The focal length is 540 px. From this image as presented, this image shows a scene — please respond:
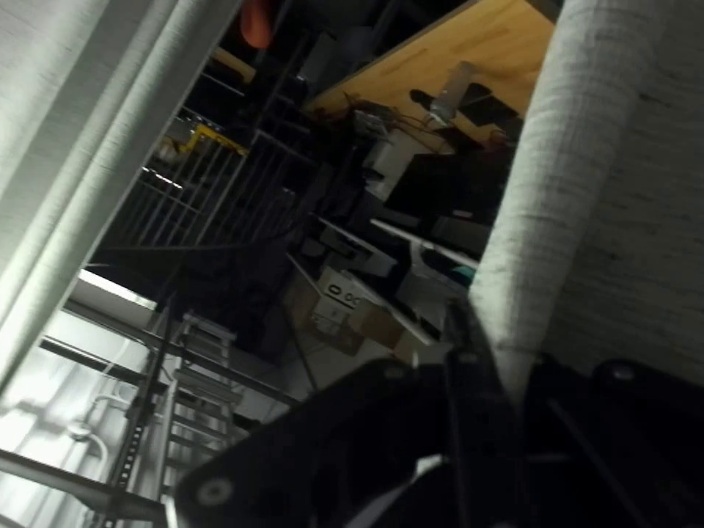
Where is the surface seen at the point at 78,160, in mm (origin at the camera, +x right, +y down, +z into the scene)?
(-538, -205, 1079)

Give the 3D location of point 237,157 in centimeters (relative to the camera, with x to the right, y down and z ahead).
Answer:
(-88.6, -83.1, 422.2)

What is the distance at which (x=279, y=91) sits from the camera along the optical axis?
4.079m

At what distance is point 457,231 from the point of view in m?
2.753

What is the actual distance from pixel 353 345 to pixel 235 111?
214.6 centimetres

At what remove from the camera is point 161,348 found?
259.7cm

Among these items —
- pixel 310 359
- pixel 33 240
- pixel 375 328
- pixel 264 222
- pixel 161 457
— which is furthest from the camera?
pixel 264 222

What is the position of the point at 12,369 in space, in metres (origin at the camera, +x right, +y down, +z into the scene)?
(-0.684, 0.214, 1.106)

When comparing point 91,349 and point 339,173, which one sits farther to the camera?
point 339,173

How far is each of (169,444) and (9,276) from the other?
116.0 cm

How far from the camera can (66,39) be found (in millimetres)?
1077

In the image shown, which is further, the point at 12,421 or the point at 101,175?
the point at 12,421

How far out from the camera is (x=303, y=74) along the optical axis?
3963 mm

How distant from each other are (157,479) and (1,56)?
1.319 m

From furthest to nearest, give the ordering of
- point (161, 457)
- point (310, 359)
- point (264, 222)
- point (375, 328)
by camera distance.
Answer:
point (264, 222)
point (310, 359)
point (375, 328)
point (161, 457)

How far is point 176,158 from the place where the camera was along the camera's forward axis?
163.04 inches

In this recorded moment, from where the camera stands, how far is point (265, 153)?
430.0 centimetres

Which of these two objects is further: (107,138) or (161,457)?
(161,457)

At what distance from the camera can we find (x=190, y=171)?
4.185 meters

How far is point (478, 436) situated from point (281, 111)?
4.359 metres

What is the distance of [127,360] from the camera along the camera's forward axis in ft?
9.845

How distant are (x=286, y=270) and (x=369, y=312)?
6.307ft

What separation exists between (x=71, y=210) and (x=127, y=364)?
2.139 metres
